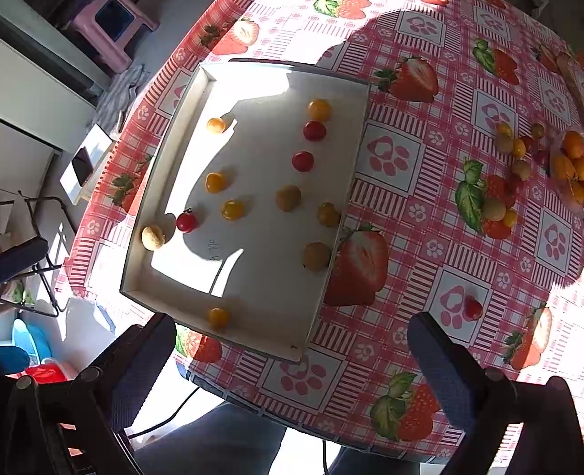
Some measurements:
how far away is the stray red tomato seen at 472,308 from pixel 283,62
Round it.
37 centimeters

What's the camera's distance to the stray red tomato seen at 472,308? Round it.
The stray red tomato seen at 472,308 sits about 24 centimeters away.

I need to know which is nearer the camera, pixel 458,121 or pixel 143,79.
Pixel 458,121 is closest.

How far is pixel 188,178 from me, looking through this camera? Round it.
30 centimeters.

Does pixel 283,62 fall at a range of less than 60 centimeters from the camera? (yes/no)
yes

